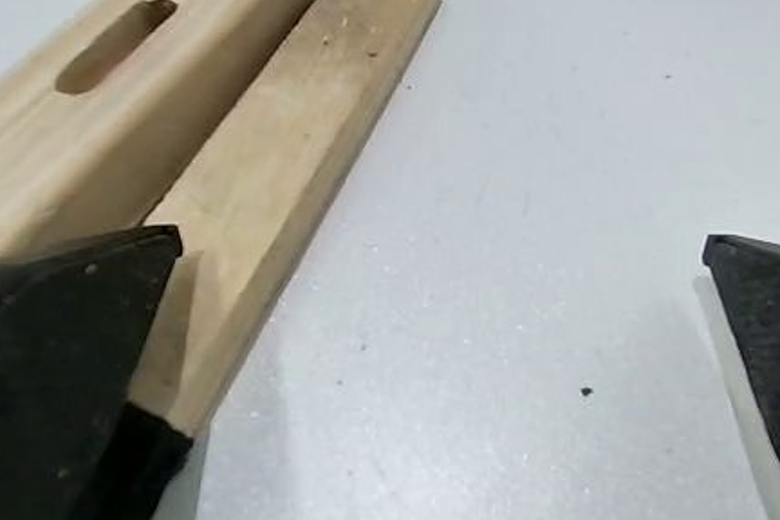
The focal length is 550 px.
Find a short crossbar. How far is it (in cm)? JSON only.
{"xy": [297, 161], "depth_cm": 11.1}
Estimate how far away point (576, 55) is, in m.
0.136
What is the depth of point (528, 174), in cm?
11.8
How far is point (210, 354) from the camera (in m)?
0.092
